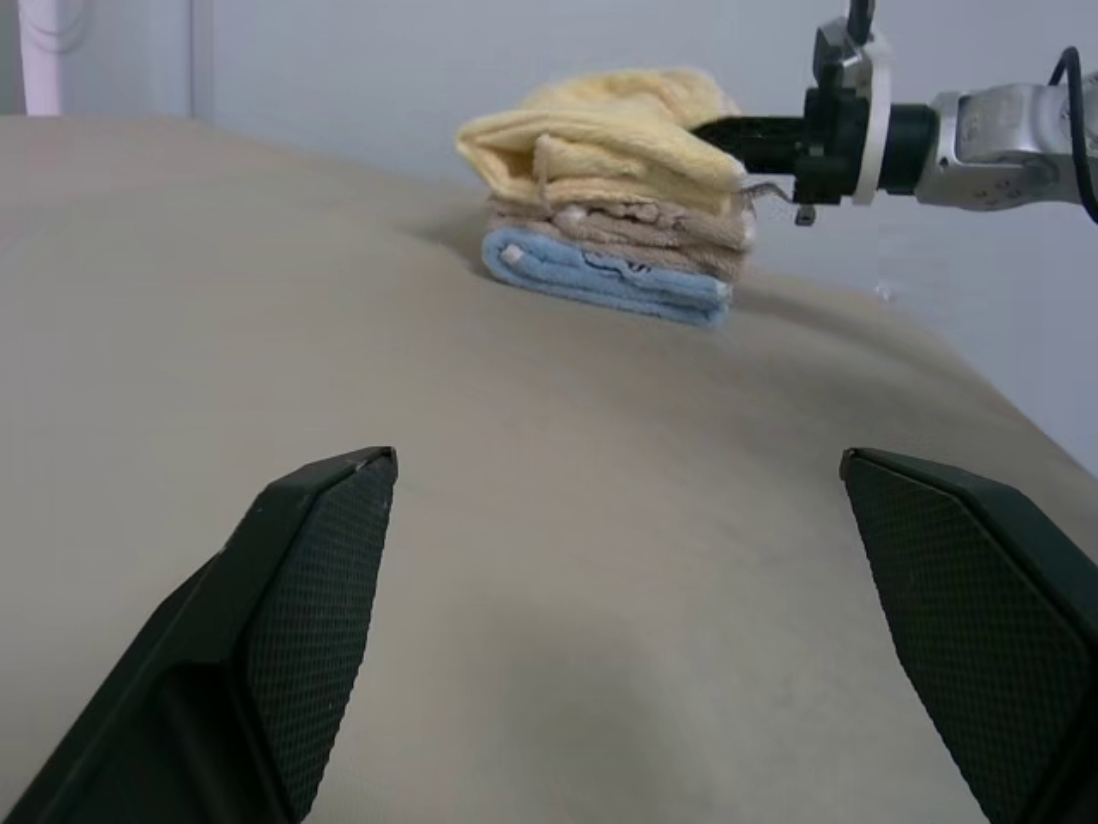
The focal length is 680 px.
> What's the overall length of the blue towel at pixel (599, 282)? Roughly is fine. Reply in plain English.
Around 15 centimeters long.
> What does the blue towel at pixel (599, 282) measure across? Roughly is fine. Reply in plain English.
About 3 centimeters, judging by the image.
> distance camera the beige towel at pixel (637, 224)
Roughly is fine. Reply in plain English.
Around 38 centimeters.
